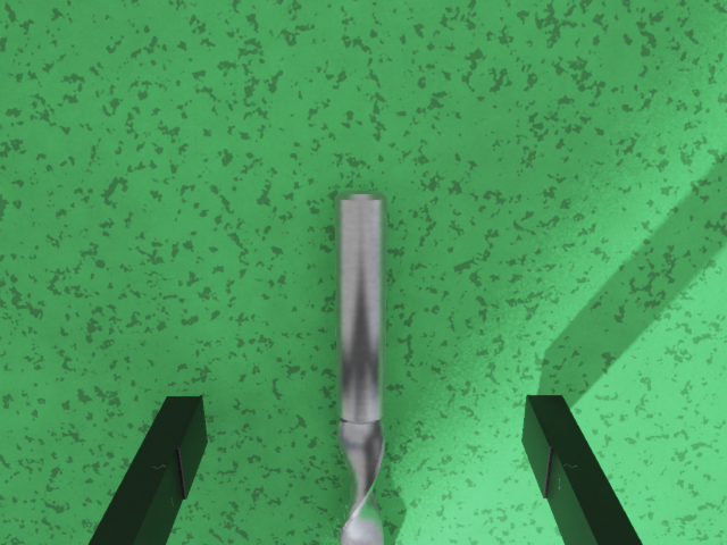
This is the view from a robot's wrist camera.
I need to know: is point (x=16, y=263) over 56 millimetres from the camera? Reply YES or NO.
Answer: YES
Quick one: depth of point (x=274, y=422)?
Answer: 146 millimetres
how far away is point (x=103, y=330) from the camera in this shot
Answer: 142 millimetres
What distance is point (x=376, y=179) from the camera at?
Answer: 134 millimetres
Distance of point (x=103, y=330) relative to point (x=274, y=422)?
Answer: 44 millimetres
